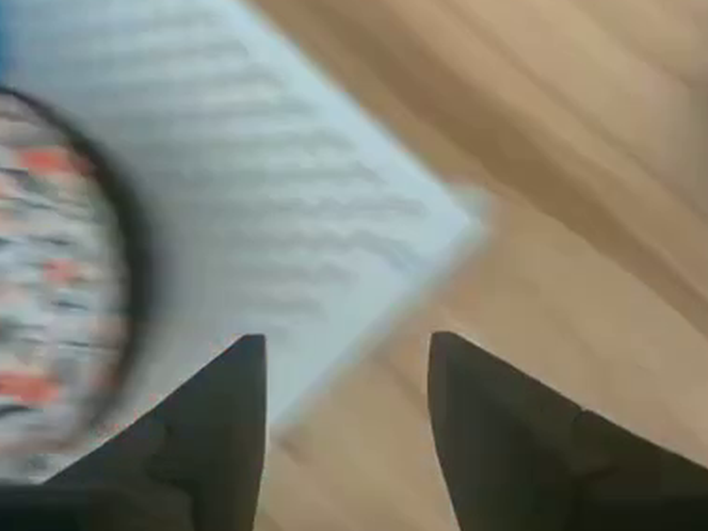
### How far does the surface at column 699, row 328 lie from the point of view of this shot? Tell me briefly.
Roughly 0.311 metres.

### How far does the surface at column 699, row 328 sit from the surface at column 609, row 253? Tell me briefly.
Best guess: 0.055 metres.

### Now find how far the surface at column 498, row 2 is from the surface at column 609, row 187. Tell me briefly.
Best guess: 0.107 metres.

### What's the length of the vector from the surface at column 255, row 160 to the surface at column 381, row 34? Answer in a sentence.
It comes to 0.152 metres.

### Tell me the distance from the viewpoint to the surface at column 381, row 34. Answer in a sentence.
It's 0.326 metres away.

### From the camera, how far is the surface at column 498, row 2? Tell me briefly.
Roughly 0.309 metres.

